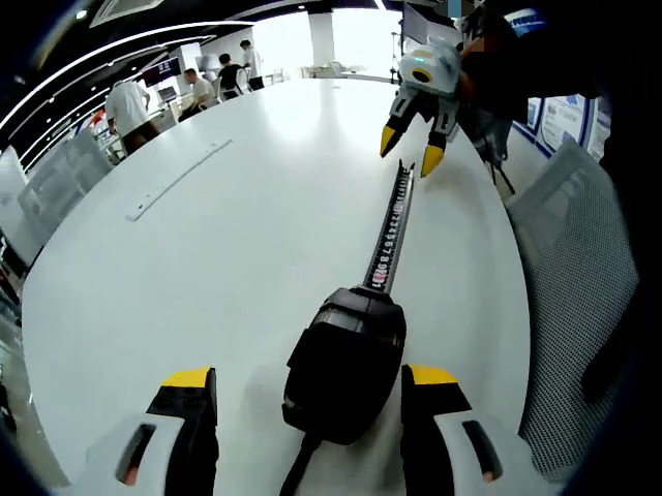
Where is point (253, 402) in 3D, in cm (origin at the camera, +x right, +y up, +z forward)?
(-4.8, -10.3, 13.3)

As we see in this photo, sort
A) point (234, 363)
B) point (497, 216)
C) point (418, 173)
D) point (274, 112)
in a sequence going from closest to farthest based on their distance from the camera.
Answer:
point (234, 363) < point (497, 216) < point (418, 173) < point (274, 112)

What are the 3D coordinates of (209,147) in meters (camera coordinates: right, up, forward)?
(-0.264, 0.275, 0.427)

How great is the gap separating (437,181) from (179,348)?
15.45 inches

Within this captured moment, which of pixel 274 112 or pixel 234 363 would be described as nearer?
pixel 234 363

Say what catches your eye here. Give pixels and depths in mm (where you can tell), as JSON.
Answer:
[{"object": "grey mesh chair", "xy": [579, 309]}, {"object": "tape measure", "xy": [348, 363], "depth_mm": 70}, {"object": "blade", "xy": [391, 233], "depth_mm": 225}]

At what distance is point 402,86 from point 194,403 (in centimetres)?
40.5

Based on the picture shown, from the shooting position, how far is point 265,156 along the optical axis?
1.156ft

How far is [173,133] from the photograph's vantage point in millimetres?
623

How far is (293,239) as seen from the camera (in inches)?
8.90

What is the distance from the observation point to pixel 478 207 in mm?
255

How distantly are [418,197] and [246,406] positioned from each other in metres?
0.30

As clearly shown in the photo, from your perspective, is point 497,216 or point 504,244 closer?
point 504,244

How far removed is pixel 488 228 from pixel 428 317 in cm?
17.3

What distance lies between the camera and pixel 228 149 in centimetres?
39.8

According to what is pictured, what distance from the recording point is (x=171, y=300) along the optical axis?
7.31 inches

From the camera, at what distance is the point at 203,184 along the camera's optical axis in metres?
0.32

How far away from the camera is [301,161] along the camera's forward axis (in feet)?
1.08
